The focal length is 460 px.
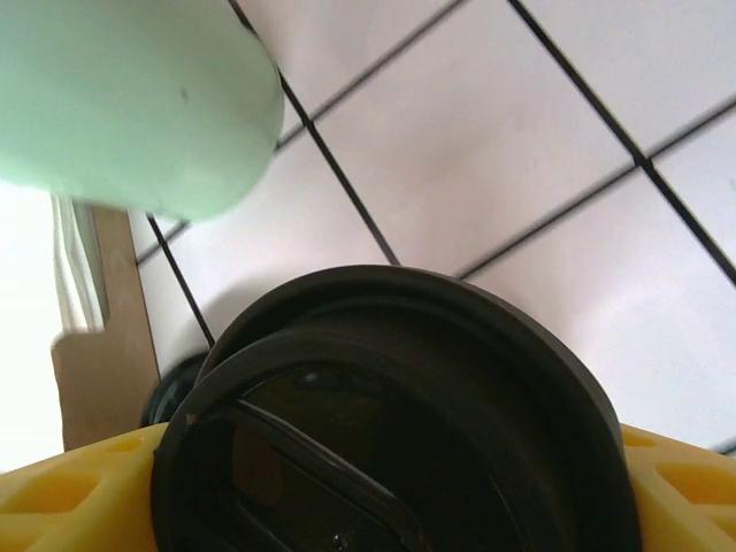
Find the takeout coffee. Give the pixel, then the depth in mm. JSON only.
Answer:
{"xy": [391, 426], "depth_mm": 70}

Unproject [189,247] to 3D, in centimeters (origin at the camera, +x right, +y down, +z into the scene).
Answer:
(-9.2, -1.7, 23.3)

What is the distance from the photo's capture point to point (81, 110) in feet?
0.447

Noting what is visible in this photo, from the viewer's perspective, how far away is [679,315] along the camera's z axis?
16.2 centimetres

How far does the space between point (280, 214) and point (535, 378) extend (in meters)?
0.166

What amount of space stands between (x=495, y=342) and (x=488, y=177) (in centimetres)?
12.5

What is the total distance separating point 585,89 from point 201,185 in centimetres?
16.4

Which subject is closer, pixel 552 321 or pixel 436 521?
pixel 436 521

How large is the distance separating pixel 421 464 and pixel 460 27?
186 mm

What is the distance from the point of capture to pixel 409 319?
0.258 feet

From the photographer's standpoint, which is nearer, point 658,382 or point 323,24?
point 658,382

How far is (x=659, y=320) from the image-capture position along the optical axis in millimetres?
164

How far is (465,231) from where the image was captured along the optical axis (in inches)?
7.41

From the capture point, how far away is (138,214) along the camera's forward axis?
0.801 feet

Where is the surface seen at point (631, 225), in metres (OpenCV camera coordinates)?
(0.099, -0.020, 0.168)

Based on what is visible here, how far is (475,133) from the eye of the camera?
0.618 feet

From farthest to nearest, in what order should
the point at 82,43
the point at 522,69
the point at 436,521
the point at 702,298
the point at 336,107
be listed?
the point at 336,107 → the point at 522,69 → the point at 702,298 → the point at 82,43 → the point at 436,521

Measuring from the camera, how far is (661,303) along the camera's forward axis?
16.4cm
